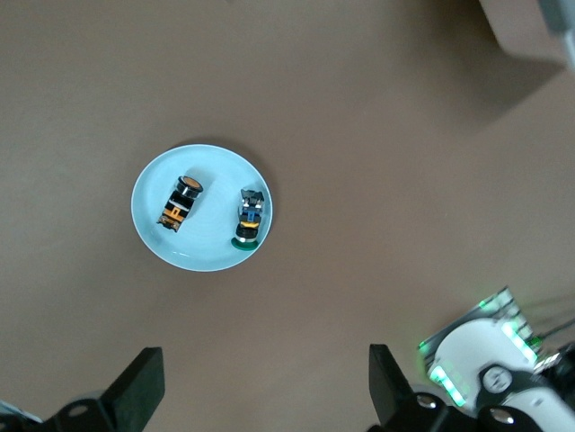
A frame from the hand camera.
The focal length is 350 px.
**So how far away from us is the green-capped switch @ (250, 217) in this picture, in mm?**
460

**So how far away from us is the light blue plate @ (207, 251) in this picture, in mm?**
510

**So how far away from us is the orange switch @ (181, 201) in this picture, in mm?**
440

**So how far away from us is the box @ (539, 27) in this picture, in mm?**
332

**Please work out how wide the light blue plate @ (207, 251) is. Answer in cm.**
18.4

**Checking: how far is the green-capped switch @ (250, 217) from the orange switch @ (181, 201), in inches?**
3.5

